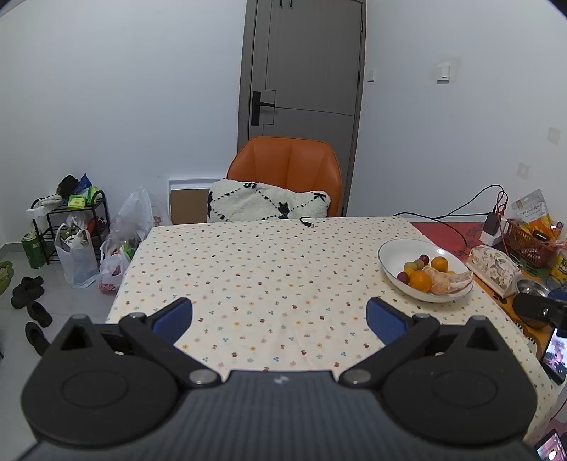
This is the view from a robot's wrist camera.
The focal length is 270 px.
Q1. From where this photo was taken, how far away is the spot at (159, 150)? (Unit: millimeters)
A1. About 1628 mm

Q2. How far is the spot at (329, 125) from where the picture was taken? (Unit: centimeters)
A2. About 182.0 cm

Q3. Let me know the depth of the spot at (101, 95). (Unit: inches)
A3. About 51.9 in

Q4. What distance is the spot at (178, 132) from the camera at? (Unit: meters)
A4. About 1.609 m

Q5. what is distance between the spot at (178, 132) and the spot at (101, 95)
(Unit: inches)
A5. About 26.5 in

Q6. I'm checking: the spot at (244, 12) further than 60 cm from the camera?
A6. Yes

